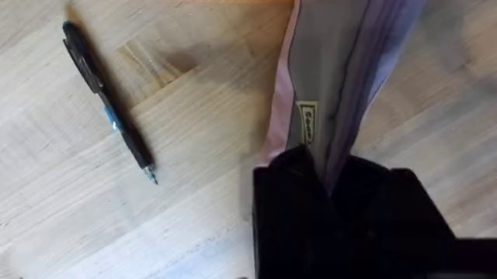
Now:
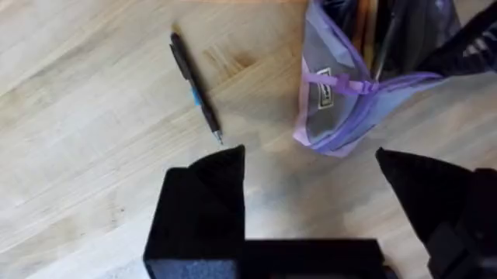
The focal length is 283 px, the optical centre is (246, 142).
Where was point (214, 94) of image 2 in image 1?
[140, 113]
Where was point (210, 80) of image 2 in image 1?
[132, 91]
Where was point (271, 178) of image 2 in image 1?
[228, 223]
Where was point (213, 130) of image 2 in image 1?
[141, 165]
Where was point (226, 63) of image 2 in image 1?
[155, 67]
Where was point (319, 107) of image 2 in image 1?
moved
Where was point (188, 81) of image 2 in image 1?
[98, 95]
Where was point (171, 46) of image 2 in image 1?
[65, 41]
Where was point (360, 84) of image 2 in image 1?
moved
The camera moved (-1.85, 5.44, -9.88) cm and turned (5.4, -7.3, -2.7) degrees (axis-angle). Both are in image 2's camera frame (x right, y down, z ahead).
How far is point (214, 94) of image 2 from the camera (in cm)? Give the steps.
Same point in image 1: (140, 113)
Lens distortion: small
With the camera's turn undone = (140, 113) rotated by (-5.4, 7.3, 2.7) degrees = (181, 136)
Disparity in y = 136 - 94 = 42 px
Pixels from centre = 136 - 142 = -6 px
Depth = (focal length * move down - pixels from centre * move ahead) / disparity = (283 * 5.44 - (-6) * (-9.88)) / 42 = (1539.52 - 59.28) / 42 = 1480.24 / 42 = 35.2 cm
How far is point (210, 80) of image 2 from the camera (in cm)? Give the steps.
Same point in image 1: (132, 91)
Lens distortion: small
With the camera's turn undone = (132, 91) rotated by (-5.4, 7.3, 2.7) degrees = (175, 115)
Disparity in x = 175 - 210 = -35 px
Pixels from centre = 175 - 246 = -71 px
Depth = (focal length * move right - pixels from centre * move ahead) / disparity = (283 * (-1.85) - (-71) * (-9.88)) / (-35) = (-523.55 - 701.48) / (-35) = -1225.03 / (-35) = 35.0 cm
